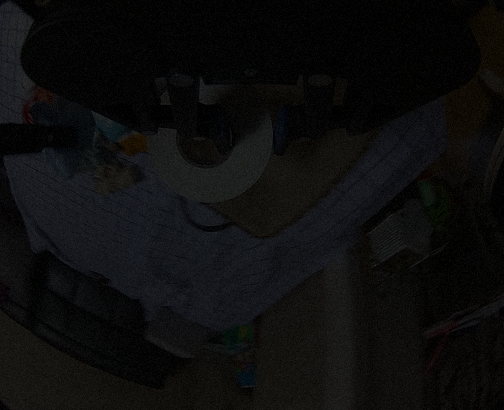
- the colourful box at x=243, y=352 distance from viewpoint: 763 mm
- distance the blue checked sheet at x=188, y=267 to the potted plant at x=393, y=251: 499 mm
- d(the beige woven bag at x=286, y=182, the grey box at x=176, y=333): 663 mm
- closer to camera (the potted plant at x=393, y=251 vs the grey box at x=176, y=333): The potted plant
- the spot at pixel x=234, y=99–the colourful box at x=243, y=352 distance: 883 mm
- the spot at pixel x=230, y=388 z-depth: 981 mm
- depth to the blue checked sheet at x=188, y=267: 548 mm
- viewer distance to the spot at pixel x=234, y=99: 133 mm
